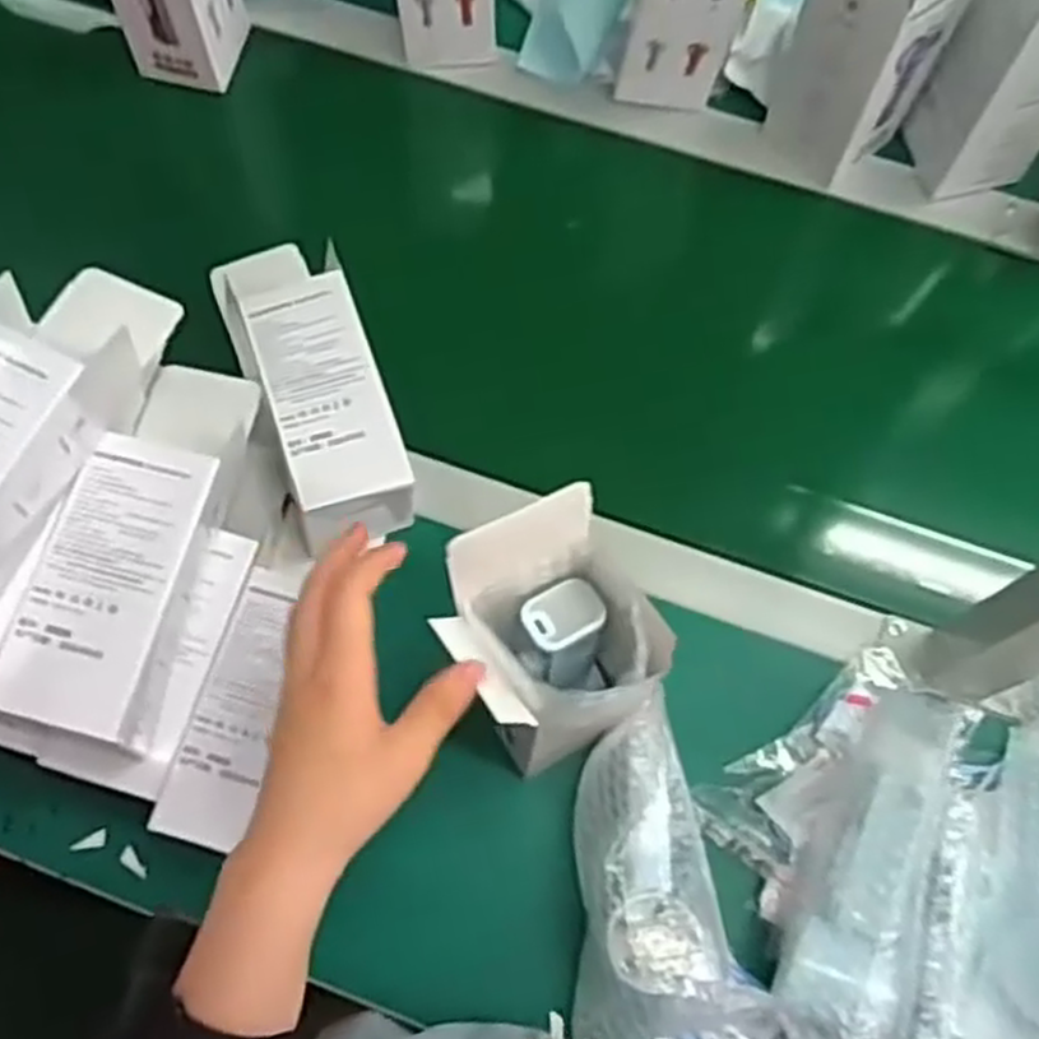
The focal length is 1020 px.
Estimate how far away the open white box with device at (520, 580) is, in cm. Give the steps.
Edge pixels: (488, 522), (609, 733)
Real size ≈ 12.5 cm
Apparent size = √((609 - 488)² + (733 - 522)²) = 243 px
Depth = focal length · real size / apparent size = 1020 · 12.5 / 243 = 52.5 cm
